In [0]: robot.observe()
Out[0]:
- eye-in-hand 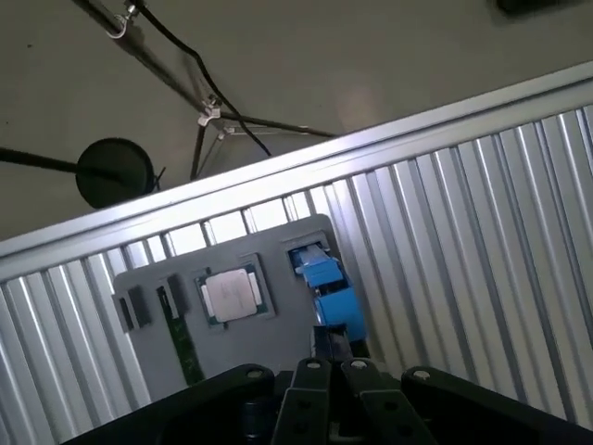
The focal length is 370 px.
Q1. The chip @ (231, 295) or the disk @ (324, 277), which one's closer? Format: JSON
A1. {"value": "disk"}

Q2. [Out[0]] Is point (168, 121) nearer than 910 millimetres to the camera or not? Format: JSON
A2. {"value": false}

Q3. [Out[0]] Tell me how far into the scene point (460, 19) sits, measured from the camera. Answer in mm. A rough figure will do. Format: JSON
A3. {"value_mm": 1139}

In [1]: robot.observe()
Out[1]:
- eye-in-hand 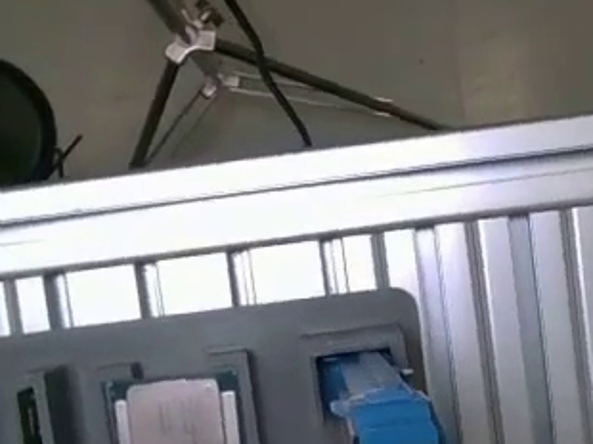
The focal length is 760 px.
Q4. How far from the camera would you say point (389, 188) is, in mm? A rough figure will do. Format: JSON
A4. {"value_mm": 326}

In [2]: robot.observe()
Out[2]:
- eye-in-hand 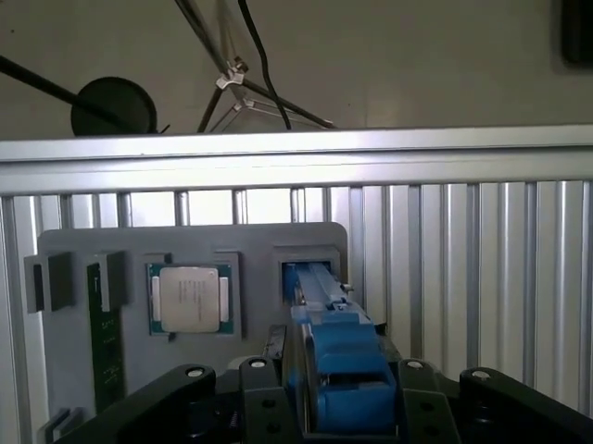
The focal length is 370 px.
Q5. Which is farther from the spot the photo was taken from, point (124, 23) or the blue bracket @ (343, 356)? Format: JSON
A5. {"value": "point (124, 23)"}

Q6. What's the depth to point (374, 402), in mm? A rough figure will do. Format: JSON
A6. {"value_mm": 98}

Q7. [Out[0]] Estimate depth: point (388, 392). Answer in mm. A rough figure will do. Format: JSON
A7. {"value_mm": 89}

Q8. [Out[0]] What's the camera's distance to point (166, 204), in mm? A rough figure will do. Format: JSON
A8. {"value_mm": 342}

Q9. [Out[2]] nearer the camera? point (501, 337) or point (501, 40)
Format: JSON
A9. {"value": "point (501, 337)"}

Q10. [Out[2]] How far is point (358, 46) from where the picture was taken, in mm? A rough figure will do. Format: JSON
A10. {"value_mm": 1056}

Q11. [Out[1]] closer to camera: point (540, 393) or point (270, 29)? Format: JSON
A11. {"value": "point (540, 393)"}

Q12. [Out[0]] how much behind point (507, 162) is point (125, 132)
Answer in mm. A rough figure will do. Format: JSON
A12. {"value_mm": 796}

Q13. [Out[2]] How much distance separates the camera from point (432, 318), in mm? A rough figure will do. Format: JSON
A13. {"value_mm": 254}

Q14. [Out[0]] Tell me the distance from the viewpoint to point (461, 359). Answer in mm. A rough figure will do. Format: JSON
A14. {"value_mm": 337}

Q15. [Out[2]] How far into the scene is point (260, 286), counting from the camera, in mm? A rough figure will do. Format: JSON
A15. {"value_mm": 241}

